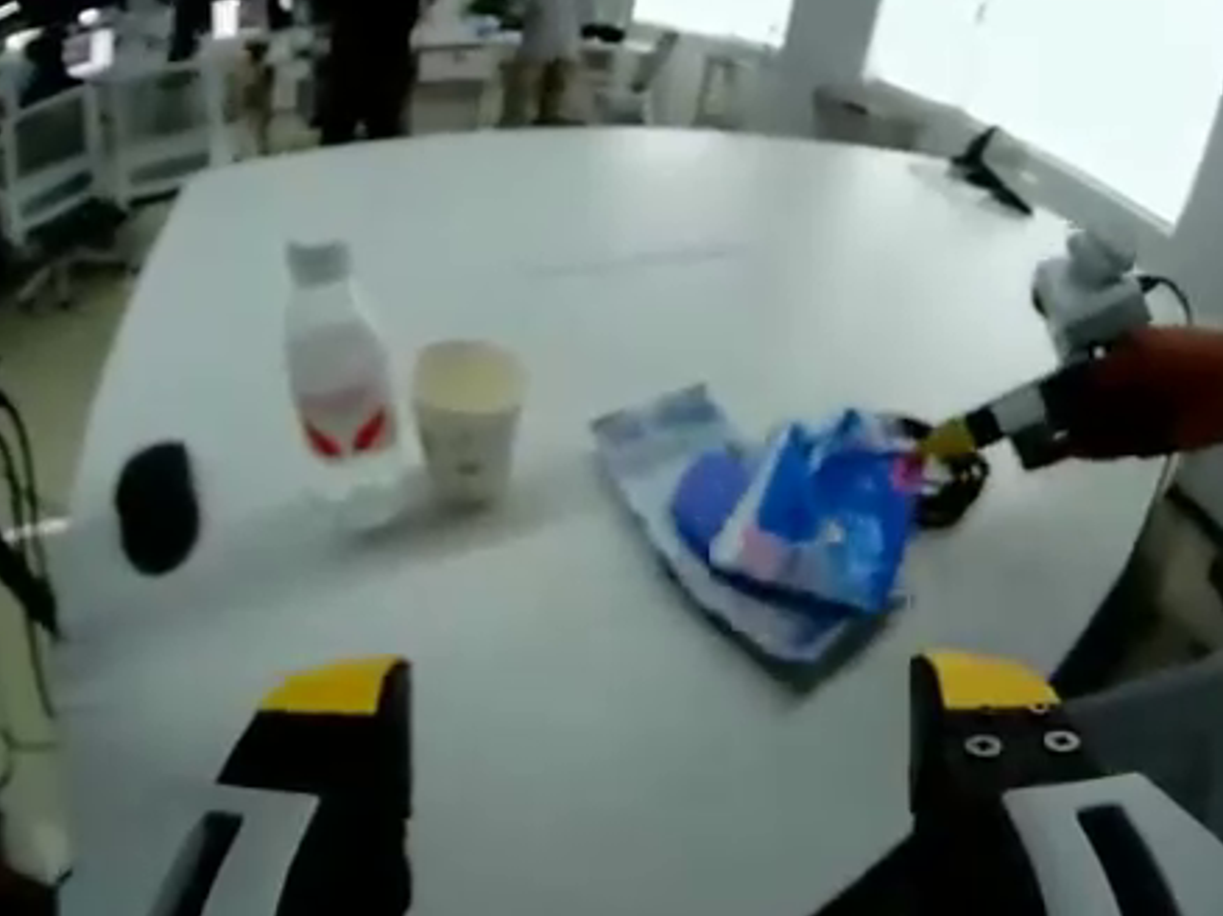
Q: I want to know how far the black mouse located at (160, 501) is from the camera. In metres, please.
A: 0.266 metres.
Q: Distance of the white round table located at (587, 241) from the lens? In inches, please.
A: 26.8 inches.
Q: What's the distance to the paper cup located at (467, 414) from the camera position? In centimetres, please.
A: 29.6 centimetres.
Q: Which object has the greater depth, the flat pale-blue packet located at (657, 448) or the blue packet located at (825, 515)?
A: The flat pale-blue packet.
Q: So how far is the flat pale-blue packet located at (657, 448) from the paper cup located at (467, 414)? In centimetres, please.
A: 14.5 centimetres.
